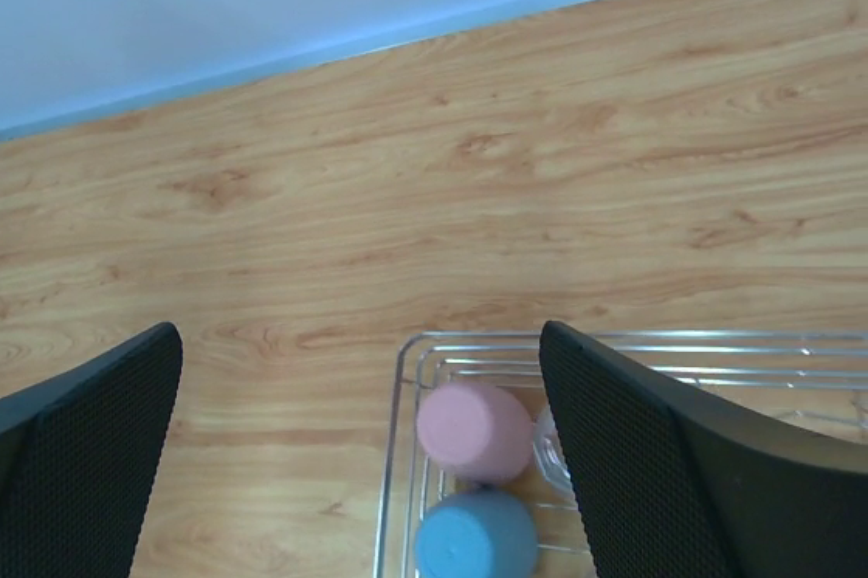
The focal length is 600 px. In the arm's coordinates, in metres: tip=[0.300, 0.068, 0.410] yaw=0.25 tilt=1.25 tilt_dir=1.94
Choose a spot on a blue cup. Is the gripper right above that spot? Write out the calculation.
Blue cup: at (476, 538)
Going straight down, the gripper lands at: (521, 431)
Error right in the image ≈ -0.028 m
Error up in the image ≈ -0.065 m
Image right, in the arm's axes = (cos(yaw), sin(yaw)) = (cos(0.25), sin(0.25)) = (0.969, 0.247)
Image up, in the arm's axes = (-sin(yaw), cos(yaw)) = (-0.247, 0.969)
Move = error right × image right + error up × image up = -0.028 × (0.969, 0.247) + (-0.065) × (-0.247, 0.969) = (-0.011, -0.070) m
Target = tip + move = (0.300, 0.068) + (-0.011, -0.070) = (0.289, -0.002) m
Distance to move = √((-0.011)² + (-0.070)²) = 0.071 m
Lined up (within 0.02 m)? 0.071 ≥ 0.02, so no
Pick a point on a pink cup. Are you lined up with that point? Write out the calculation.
Pink cup: at (473, 428)
Going straight down, the gripper lands at: (521, 431)
Error right in the image ≈ -0.026 m
Error up in the image ≈ 0.000 m
Image right, in the arm's axes = (cos(yaw), sin(yaw)) = (cos(0.25), sin(0.25)) = (0.969, 0.247)
Image up, in the arm's axes = (-sin(yaw), cos(yaw)) = (-0.247, 0.969)
Move = error right × image right + error up × image up = -0.026 × (0.969, 0.247) + 0.000 × (-0.247, 0.969) = (-0.025, -0.006) m
Target = tip + move = (0.300, 0.068) + (-0.025, -0.006) = (0.275, 0.062) m
Distance to move = √((-0.025)² + (-0.006)²) = 0.026 m
Lined up (within 0.02 m)? 0.026 ≥ 0.02, so no
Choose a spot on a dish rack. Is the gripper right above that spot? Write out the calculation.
Dish rack: at (800, 378)
Going straight down, the gripper lands at: (521, 431)
Error right in the image ≈ 0.198 m
Error up in the image ≈ 0.038 m
Image right, in the arm's axes = (cos(yaw), sin(yaw)) = (cos(0.25), sin(0.25)) = (0.969, 0.247)
Image up, in the arm's axes = (-sin(yaw), cos(yaw)) = (-0.247, 0.969)
Move = error right × image right + error up × image up = 0.198 × (0.969, 0.247) + 0.038 × (-0.247, 0.969) = (0.182, 0.086) m
Target = tip + move = (0.300, 0.068) + (0.182, 0.086) = (0.482, 0.154) m
Distance to move = √(0.182² + 0.086²) = 0.201 m
Lined up (within 0.02 m)? 0.201 ≥ 0.02, so no
